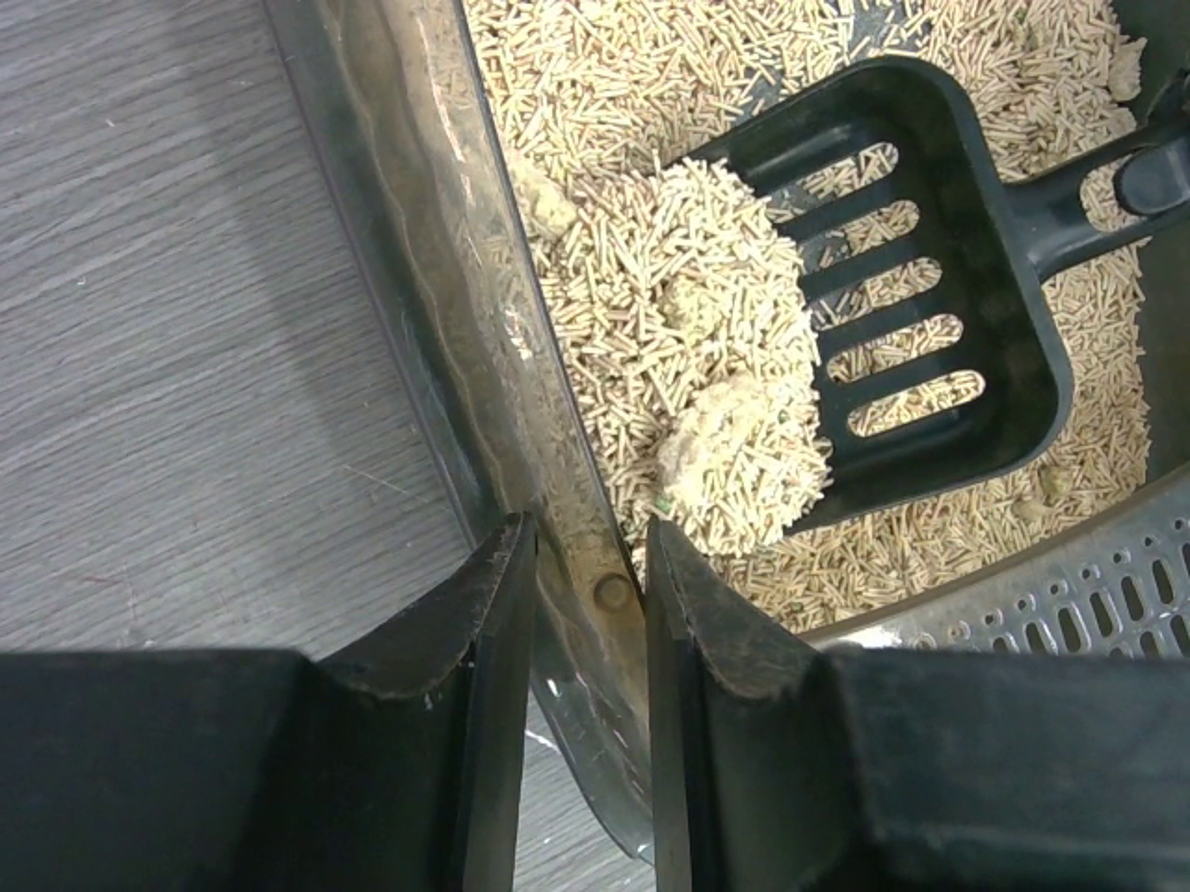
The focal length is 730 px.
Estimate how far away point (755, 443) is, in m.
0.179
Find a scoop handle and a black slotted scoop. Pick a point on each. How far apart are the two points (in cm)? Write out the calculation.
Scoop handle: pixel (1055, 231), depth ≈ 15.8 cm
Black slotted scoop: pixel (997, 240), depth ≈ 15.8 cm
Offset in the image plane ≈ 1.3 cm
Depth offset = 15.8 − 15.8 = 0.0 cm
Straight-line distance = √(offset in the image plane² + depth offset²) = √(1.3² + 0.0²) = 1.3 cm
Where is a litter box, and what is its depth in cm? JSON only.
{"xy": [382, 69], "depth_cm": 12.4}
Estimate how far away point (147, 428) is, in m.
0.197
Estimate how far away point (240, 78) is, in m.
0.193
